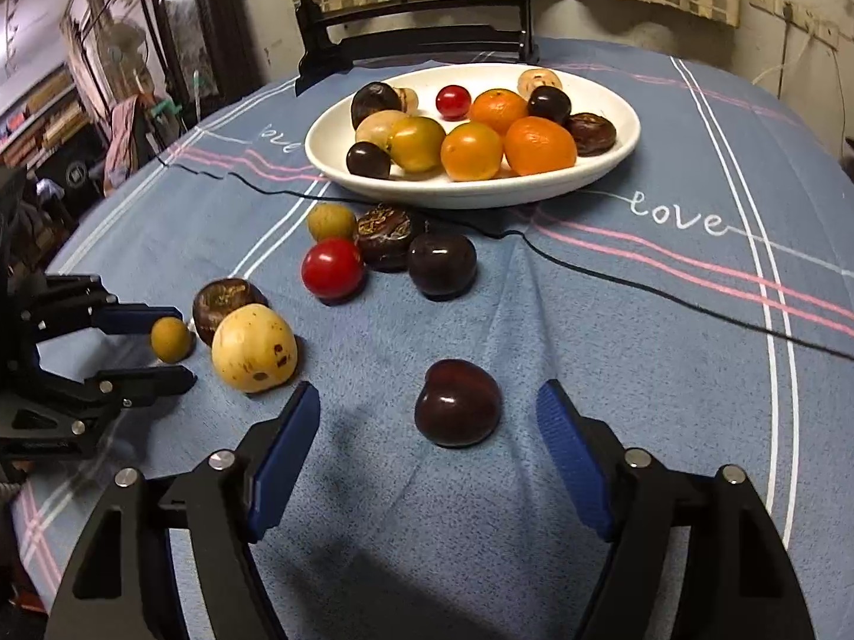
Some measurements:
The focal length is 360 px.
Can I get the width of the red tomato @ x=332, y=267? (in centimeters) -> 3.2 cm
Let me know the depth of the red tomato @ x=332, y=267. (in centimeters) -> 16.9 cm
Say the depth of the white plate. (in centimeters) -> 27.1 cm
